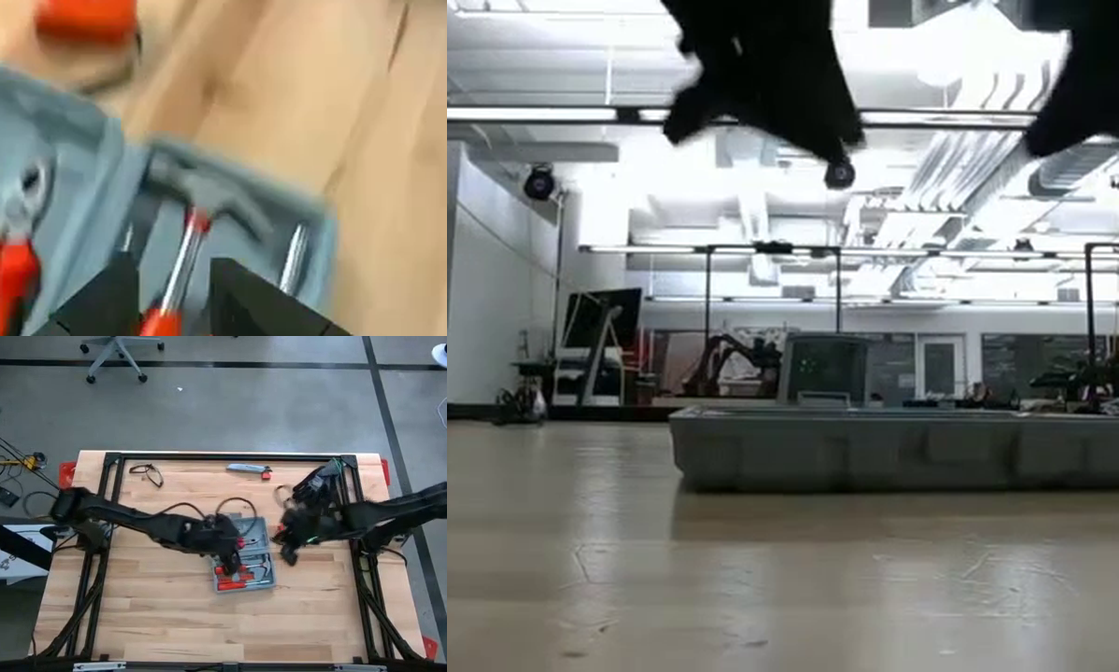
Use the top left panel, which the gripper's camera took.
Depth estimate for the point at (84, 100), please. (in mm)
287
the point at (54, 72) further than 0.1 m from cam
yes
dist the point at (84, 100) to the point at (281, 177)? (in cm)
13.1
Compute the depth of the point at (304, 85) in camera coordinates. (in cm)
37.4
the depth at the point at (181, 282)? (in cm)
26.5
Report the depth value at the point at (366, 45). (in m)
0.410
